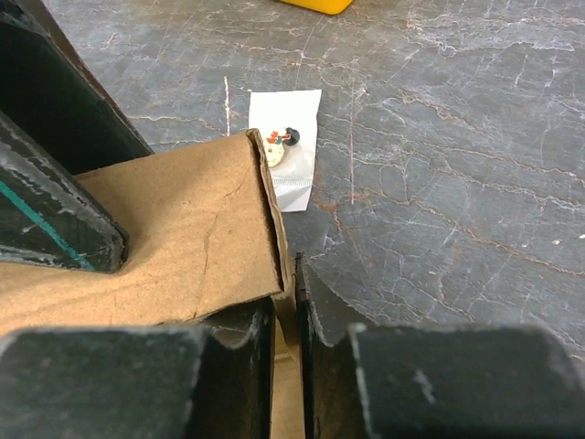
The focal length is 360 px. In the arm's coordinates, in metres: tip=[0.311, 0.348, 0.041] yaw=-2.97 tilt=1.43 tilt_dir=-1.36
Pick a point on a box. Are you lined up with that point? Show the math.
Box: pixel (196, 208)
Where the gripper would land if it went straight down: (285, 263)
Error right in the image ~ -0.010 m
Error up in the image ~ -0.010 m (as if seen from straight overhead; perspective puts the point's pixel above the landing spot)
Image right, in the arm's axes = (cos(yaw), sin(yaw)) = (cos(-2.97), sin(-2.97)) = (-0.985, -0.171)
Image up, in the arm's axes = (-sin(yaw), cos(yaw)) = (0.171, -0.985)
Move = error right * image right + error up * image up = -0.010 * (-0.985, -0.171) + (-0.010) * (0.171, -0.985) = (0.008, 0.012) m
New position = tip + move = (0.311, 0.348) + (0.008, 0.012) = (0.319, 0.360) m
Distance to move = sqrt(0.008**2 + 0.012**2) = 0.014 m
Lined up (within 0.02 m)? 0.014 < 0.02, so yes
